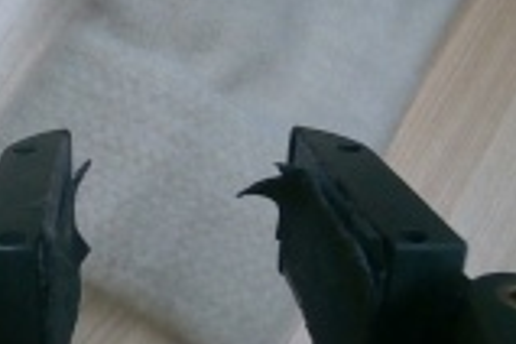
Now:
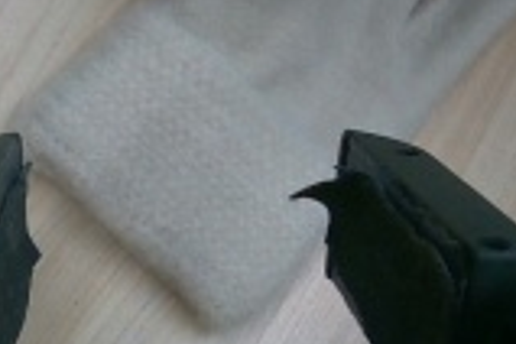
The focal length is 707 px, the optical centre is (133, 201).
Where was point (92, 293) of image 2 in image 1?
hidden
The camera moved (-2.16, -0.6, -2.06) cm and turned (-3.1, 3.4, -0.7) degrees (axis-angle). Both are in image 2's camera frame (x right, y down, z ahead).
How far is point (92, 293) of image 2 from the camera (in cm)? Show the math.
Match in image 1: hidden, so can't triangulate
Depth ≈ 17.6 cm
